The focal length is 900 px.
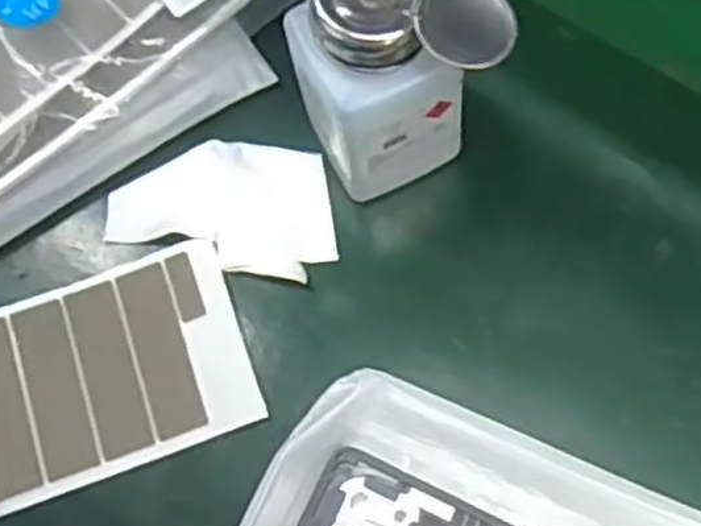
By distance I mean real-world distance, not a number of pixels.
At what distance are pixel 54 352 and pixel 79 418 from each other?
29mm

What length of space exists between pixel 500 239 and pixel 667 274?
71 millimetres

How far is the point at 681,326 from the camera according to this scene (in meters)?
0.36

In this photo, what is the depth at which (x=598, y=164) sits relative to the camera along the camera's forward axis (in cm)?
37.7

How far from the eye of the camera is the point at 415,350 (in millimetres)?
363

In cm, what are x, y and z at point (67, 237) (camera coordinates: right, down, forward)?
(-11.7, -1.1, 38.8)

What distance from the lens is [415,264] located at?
0.37 m

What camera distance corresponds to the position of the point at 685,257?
363mm

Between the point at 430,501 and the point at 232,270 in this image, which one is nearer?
the point at 430,501

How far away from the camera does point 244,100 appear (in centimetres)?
39.5

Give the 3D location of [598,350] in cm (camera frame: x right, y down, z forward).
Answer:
(10.0, 3.5, 35.5)

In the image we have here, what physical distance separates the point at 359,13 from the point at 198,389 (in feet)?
0.53

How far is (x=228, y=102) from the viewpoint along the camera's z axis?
39.2cm

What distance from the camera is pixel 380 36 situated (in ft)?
0.98

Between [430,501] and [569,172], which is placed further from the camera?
[569,172]

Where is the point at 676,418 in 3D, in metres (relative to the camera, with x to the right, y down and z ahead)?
(0.127, 0.061, 0.344)

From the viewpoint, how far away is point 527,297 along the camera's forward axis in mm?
364

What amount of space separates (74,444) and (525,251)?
0.636 feet

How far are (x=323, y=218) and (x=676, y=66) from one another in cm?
17.3

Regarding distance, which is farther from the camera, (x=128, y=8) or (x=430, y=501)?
(x=128, y=8)

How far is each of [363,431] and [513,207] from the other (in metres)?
0.11
